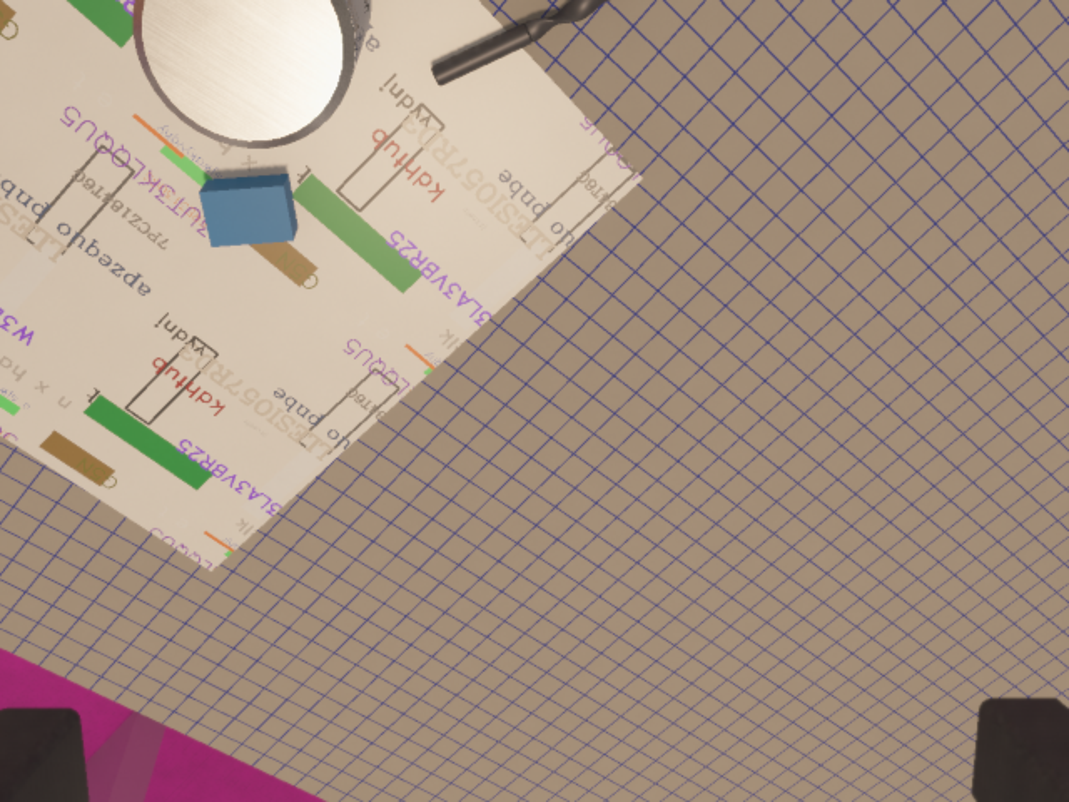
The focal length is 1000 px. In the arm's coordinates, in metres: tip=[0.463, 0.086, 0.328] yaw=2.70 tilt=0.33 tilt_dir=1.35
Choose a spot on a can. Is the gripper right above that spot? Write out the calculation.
Can: at (251, 64)
Spot straight below the gripper: (461, 64)
Gap right in the picture: about -0.074 m
Gap up in the picture: about 0.023 m
Picture right, in the arm's axes = (cos(yaw), sin(yaw)) = (cos(2.70), sin(2.70)) = (-0.904, 0.427)
Picture up, in the arm's axes = (-sin(yaw), cos(yaw)) = (-0.427, -0.904)
Move = gap right * picture right + gap up * picture up = -0.074 * (-0.904, 0.427) + 0.023 * (-0.427, -0.904) = (0.057, -0.052) m
Goal = tip + move = (0.463, 0.086) + (0.057, -0.052) = (0.520, 0.034) m
Distance to move = sqrt(0.057^2 + (-0.052)^2) = 0.077 m
Lined up (within 0.02 m)? 0.077 >= 0.02, so no
